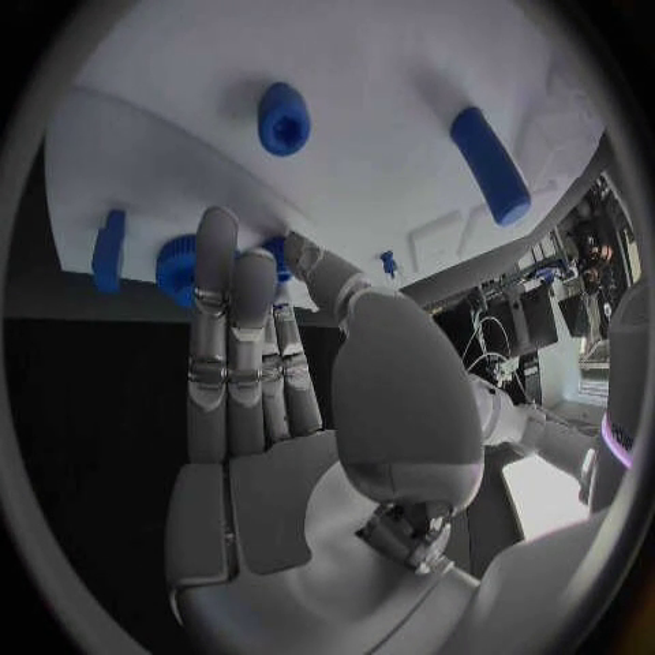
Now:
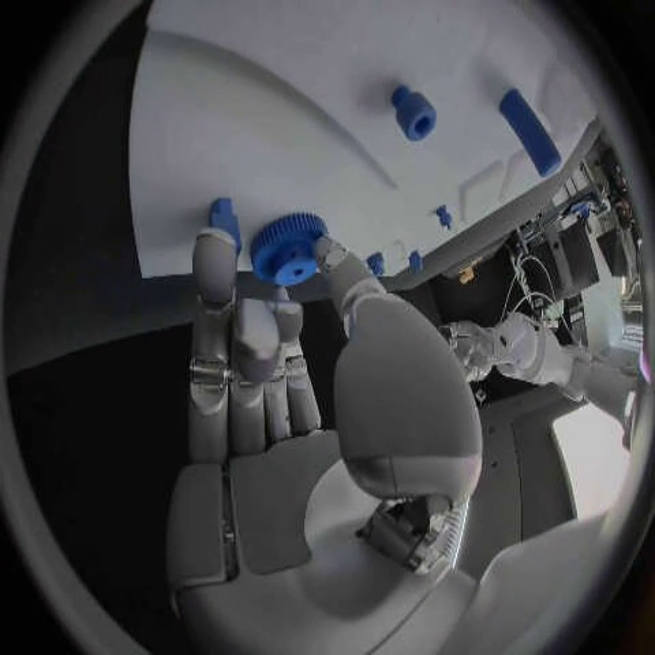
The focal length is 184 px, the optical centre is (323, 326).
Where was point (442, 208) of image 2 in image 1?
[388, 253]
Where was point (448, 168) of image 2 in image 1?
[389, 209]
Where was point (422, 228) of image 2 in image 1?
[364, 272]
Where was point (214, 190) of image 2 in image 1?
[109, 202]
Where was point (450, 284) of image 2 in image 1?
hidden
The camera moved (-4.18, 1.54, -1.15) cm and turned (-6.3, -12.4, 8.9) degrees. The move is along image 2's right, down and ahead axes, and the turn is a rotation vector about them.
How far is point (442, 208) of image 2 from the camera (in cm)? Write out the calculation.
Same point in image 1: (388, 253)
Lens distortion: too large to triangulate
Depth ~ 15.7 cm
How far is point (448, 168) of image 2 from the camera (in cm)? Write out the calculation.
Same point in image 1: (389, 209)
Lens distortion: too large to triangulate
Depth ~ 10.5 cm
